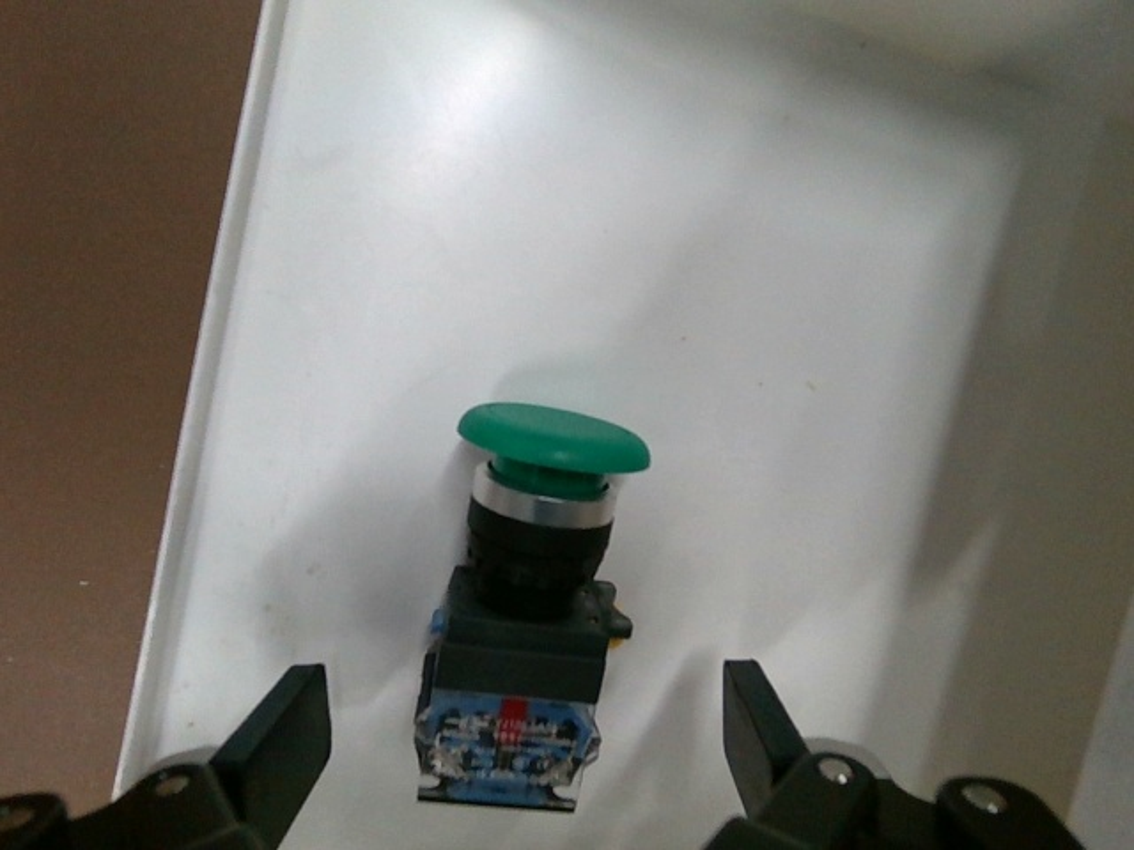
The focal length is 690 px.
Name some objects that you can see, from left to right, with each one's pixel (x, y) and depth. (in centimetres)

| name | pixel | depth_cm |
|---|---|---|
| green push button switch | [544, 450] | 12.6 |
| white plastic tray | [810, 264] | 16.2 |

